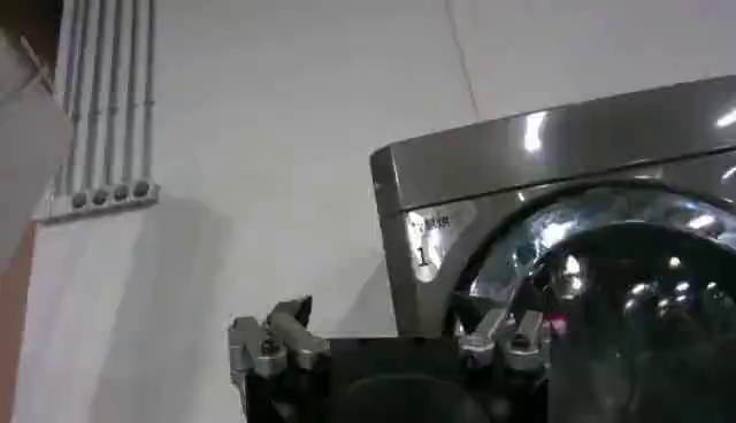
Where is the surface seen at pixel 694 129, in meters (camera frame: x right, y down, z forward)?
(0.546, -0.146, 0.633)

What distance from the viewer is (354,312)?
1.427 meters

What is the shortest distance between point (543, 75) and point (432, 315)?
1.491 m

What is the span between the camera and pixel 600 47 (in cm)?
169.3

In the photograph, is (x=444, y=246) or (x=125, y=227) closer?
(x=444, y=246)

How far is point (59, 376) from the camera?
152.4 centimetres

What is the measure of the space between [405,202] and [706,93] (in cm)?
54.8

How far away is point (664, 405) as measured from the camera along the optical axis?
0.556 meters

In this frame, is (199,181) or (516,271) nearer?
(516,271)

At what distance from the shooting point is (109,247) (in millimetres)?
1727

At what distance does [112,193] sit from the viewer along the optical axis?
1.825 meters

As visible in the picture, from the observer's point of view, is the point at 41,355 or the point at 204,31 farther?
the point at 204,31

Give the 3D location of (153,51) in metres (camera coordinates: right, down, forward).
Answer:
(-1.253, -0.961, 2.188)

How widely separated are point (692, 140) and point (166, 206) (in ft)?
6.140

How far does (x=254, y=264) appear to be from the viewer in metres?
1.568

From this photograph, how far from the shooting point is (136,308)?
62.35 inches

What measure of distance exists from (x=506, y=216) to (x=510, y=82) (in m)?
1.278

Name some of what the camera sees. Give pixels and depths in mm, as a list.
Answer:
- door (621, 287): 611 mm
